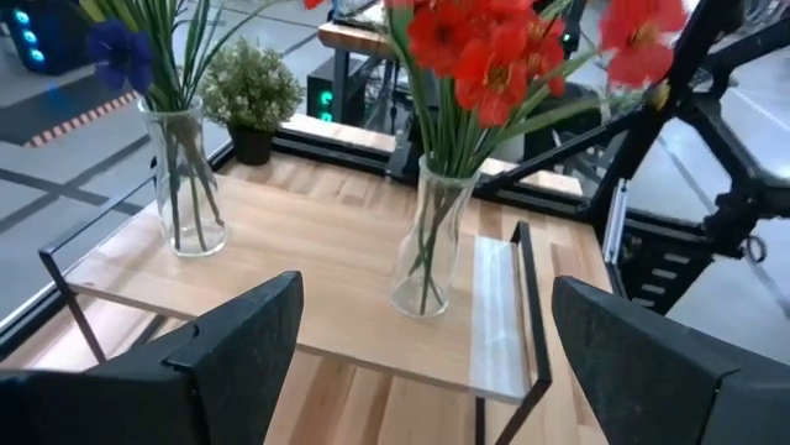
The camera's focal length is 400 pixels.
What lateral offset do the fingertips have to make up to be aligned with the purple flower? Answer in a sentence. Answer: The sideways correction needed to align the end effector with the purple flower is 16.0cm left.
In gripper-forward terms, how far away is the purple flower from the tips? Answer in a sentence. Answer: The forward distance from the fingertips along the approach axis to the purple flower is 13.5cm.
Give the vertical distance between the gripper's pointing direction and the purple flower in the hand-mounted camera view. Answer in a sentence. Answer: Seen from the wrist camera, the purple flower sits off the gripper axis vertically, at 7.3cm up.
